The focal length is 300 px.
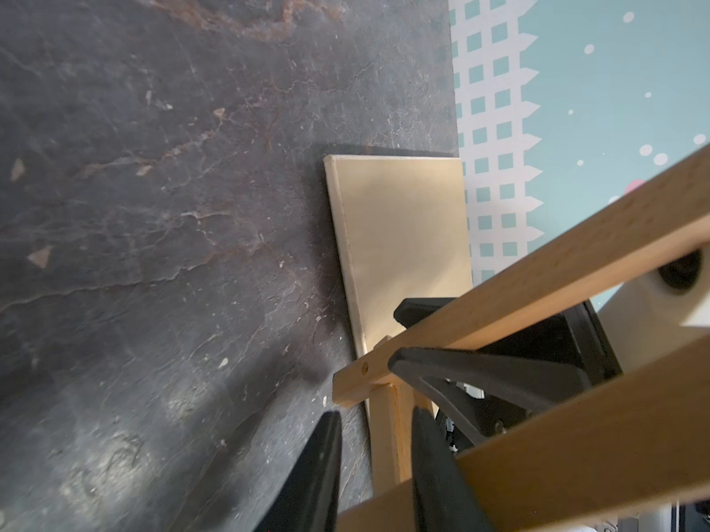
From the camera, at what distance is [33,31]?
0.308 feet

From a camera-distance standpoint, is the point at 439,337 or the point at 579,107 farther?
the point at 579,107

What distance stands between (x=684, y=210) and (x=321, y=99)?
0.205 metres

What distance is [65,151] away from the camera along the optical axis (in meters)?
0.100

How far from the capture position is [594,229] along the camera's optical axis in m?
0.086

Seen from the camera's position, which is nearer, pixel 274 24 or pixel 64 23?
pixel 64 23

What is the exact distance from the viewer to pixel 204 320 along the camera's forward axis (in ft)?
0.453

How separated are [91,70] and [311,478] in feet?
0.453

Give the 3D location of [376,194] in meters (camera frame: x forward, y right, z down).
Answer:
(0.262, 0.020, -0.060)

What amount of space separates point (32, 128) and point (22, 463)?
91mm

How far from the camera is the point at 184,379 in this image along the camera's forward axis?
0.428ft

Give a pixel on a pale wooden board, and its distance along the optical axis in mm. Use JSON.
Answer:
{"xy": [403, 230], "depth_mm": 317}

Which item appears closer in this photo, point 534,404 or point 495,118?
point 534,404

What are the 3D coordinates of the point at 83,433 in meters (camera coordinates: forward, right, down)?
(0.103, -0.087, 0.051)

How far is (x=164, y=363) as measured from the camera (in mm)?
124

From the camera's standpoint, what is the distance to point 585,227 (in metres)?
0.089

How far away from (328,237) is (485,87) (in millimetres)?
605

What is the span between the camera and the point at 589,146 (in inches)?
20.75

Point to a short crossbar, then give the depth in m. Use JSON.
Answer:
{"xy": [387, 427], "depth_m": 0.159}
